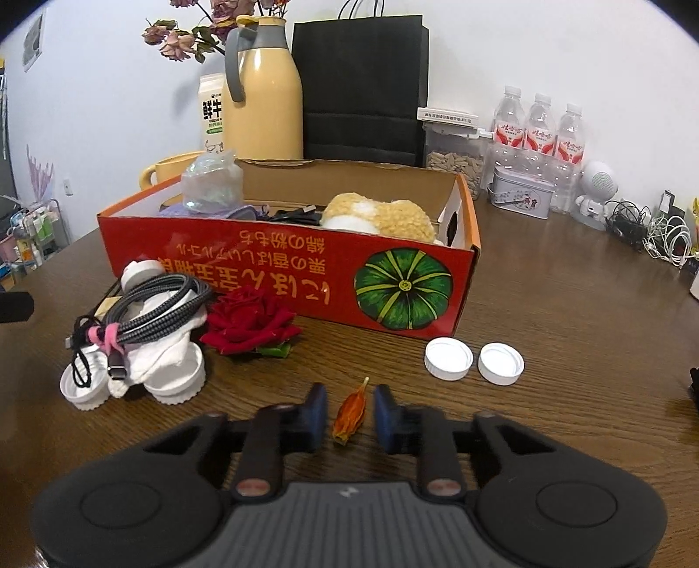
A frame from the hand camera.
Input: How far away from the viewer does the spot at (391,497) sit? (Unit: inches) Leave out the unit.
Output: 2.1
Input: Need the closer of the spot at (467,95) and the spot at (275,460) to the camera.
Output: spot at (275,460)
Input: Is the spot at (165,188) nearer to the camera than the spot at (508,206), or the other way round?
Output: spot at (165,188)
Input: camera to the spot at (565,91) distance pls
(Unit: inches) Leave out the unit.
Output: 16.3
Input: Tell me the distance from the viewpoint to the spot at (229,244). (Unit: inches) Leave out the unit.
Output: 8.2
